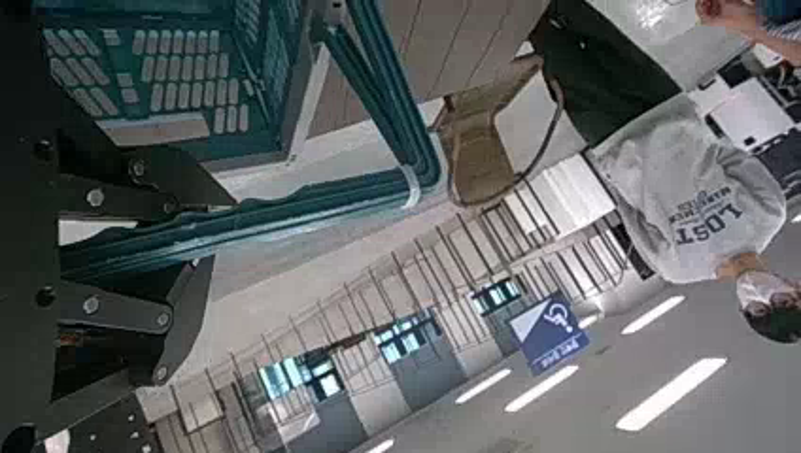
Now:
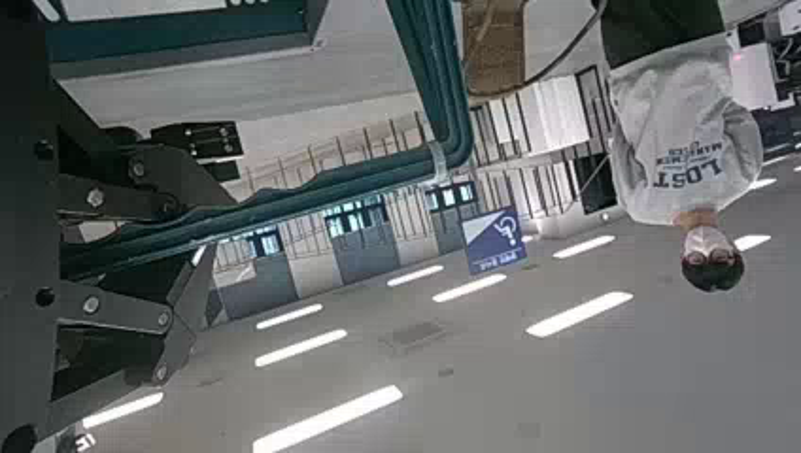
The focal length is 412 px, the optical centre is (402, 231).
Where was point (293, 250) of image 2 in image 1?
[354, 385]
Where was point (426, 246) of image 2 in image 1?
[487, 351]
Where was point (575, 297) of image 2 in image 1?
[660, 374]
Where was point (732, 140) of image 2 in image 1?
[739, 181]
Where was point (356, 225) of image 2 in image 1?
[410, 346]
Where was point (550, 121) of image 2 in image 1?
[570, 199]
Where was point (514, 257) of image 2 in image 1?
[576, 345]
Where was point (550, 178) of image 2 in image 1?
[591, 253]
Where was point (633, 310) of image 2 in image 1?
[730, 377]
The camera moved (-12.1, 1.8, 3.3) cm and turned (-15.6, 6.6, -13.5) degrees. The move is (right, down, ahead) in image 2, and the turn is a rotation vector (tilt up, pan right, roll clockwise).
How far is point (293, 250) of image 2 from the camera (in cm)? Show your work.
In image 1: (354, 385)
Lens distortion: small
Corrected for the turn = (354, 385) rotated by (15.6, -6.6, 13.5) degrees = (288, 249)
Parallax in x = 288 − 293 = -5 px, too small to triangulate
Depth by eye ≈ 727.7 cm
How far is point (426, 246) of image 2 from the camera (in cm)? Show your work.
In image 1: (487, 351)
Lens distortion: small
Corrected for the turn = (487, 351) rotated by (15.6, -6.6, 13.5) degrees = (420, 246)
Parallax in x = 420 − 426 = -6 px, too small to triangulate
Depth by eye ≈ 766.2 cm
